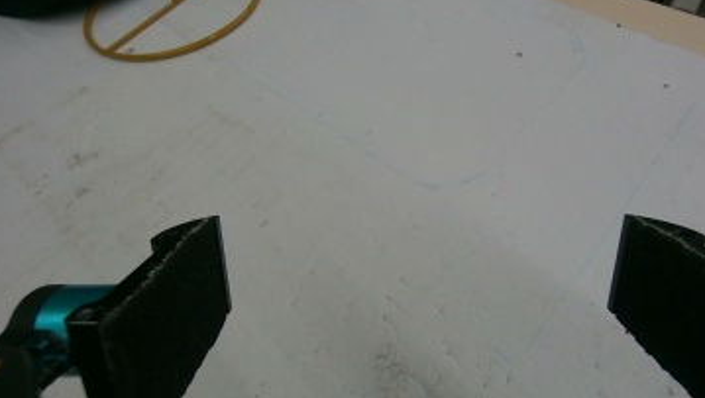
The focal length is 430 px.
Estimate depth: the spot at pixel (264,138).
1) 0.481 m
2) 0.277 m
2)
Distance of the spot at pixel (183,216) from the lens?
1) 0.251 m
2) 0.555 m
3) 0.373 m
1)
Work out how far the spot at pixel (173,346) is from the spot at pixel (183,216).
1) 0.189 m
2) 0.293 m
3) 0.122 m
1)
